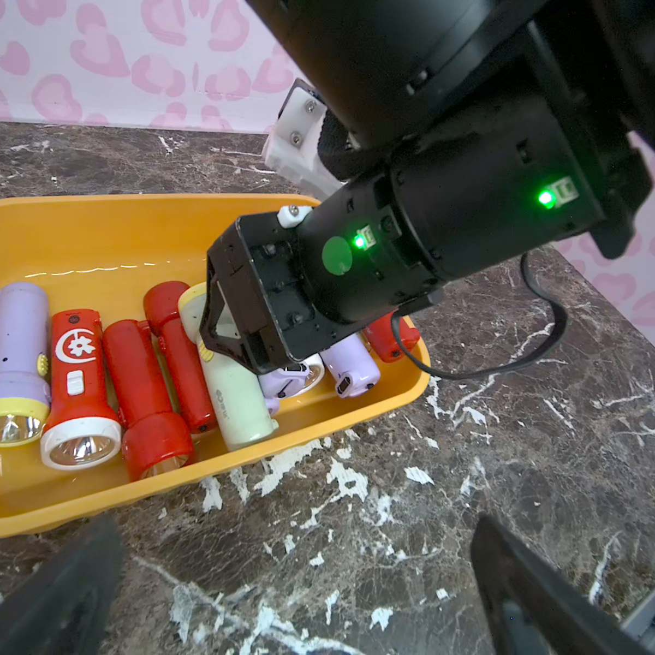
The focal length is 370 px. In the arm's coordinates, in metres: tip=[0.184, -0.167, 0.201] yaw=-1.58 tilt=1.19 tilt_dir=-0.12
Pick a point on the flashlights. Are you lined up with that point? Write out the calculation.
Flashlights: pixel (138, 385)
Going straight down, the gripper lands at: (212, 608)
Error right in the image ≈ -0.075 m
Error up in the image ≈ 0.121 m
Image right, in the arm's axes = (cos(yaw), sin(yaw)) = (cos(-1.58), sin(-1.58)) = (-0.009, -1.000)
Image up, in the arm's axes = (-sin(yaw), cos(yaw)) = (1.000, -0.009)
Move = error right × image right + error up × image up = -0.075 × (-0.009, -1.000) + 0.121 × (1.000, -0.009) = (0.122, 0.074) m
Target = tip + move = (0.184, -0.167) + (0.122, 0.074) = (0.306, -0.093) m
Distance to move = √(0.122² + 0.074²) = 0.143 m
Lined up (within 0.02 m)? 0.143 ≥ 0.02, so no
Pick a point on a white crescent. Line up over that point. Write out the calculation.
White crescent: pixel (61, 347)
Going straight down, the gripper lands at: (212, 608)
Error right in the image ≈ -0.136 m
Error up in the image ≈ 0.143 m
Image right, in the arm's axes = (cos(yaw), sin(yaw)) = (cos(-1.58), sin(-1.58)) = (-0.009, -1.000)
Image up, in the arm's axes = (-sin(yaw), cos(yaw)) = (1.000, -0.009)
Move = error right × image right + error up × image up = -0.136 × (-0.009, -1.000) + 0.143 × (1.000, -0.009) = (0.144, 0.135) m
Target = tip + move = (0.184, -0.167) + (0.144, 0.135) = (0.328, -0.032) m
Distance to move = √(0.144² + 0.135²) = 0.197 m
Lined up to begin with (within 0.02 m)? 0.197 ≥ 0.02, so no
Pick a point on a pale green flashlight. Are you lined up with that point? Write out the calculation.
Pale green flashlight: pixel (236, 398)
Going straight down, the gripper lands at: (212, 608)
Error right in the image ≈ -0.007 m (measured in the arm's xy plane; from this camera angle, the point appears right of the landing spot)
Error up in the image ≈ 0.105 m
Image right, in the arm's axes = (cos(yaw), sin(yaw)) = (cos(-1.58), sin(-1.58)) = (-0.009, -1.000)
Image up, in the arm's axes = (-sin(yaw), cos(yaw)) = (1.000, -0.009)
Move = error right × image right + error up × image up = -0.007 × (-0.009, -1.000) + 0.105 × (1.000, -0.009) = (0.105, 0.006) m
Target = tip + move = (0.184, -0.167) + (0.105, 0.006) = (0.289, -0.161) m
Distance to move = √(0.105² + 0.006²) = 0.105 m
Lined up (within 0.02 m)? 0.105 ≥ 0.02, so no
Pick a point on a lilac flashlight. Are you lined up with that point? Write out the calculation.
Lilac flashlight: pixel (17, 352)
Going straight down, the gripper lands at: (212, 608)
Error right in the image ≈ -0.160 m
Error up in the image ≈ 0.132 m
Image right, in the arm's axes = (cos(yaw), sin(yaw)) = (cos(-1.58), sin(-1.58)) = (-0.009, -1.000)
Image up, in the arm's axes = (-sin(yaw), cos(yaw)) = (1.000, -0.009)
Move = error right × image right + error up × image up = -0.160 × (-0.009, -1.000) + 0.132 × (1.000, -0.009) = (0.133, 0.159) m
Target = tip + move = (0.184, -0.167) + (0.133, 0.159) = (0.317, -0.008) m
Distance to move = √(0.133² + 0.159²) = 0.207 m
Lined up (within 0.02 m)? 0.207 ≥ 0.02, so no
